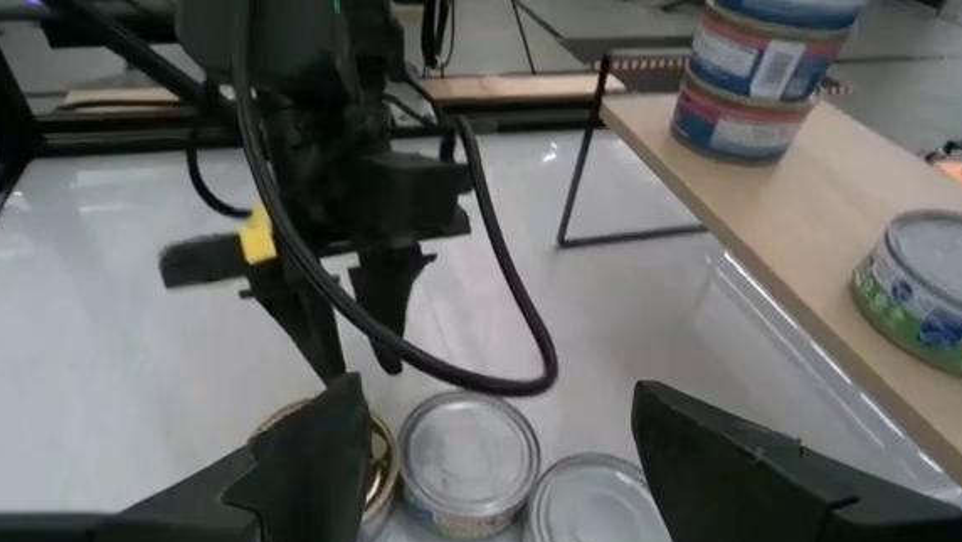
The small round silver-lidded tin at (470, 443) sits 22.9 cm from the gripper's fingertips.
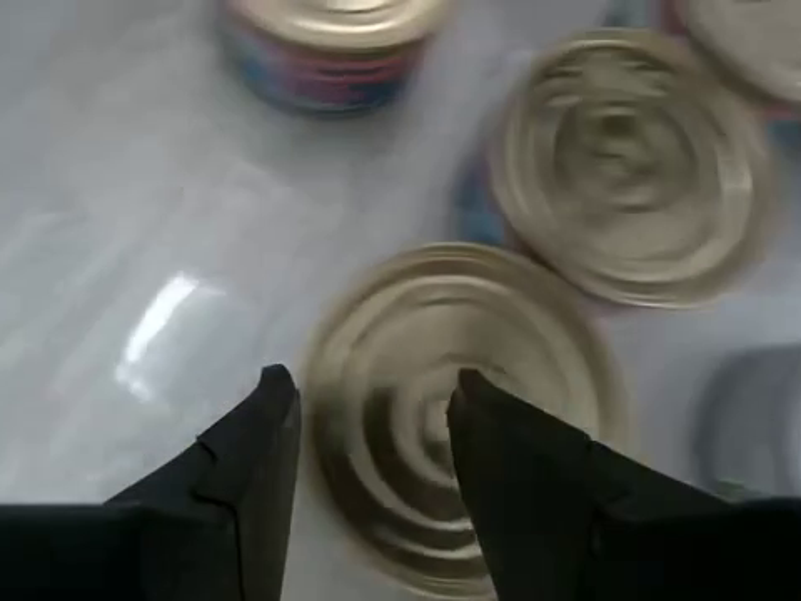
The can at (326, 52) sits 10.8 cm from the gripper's fingertips.
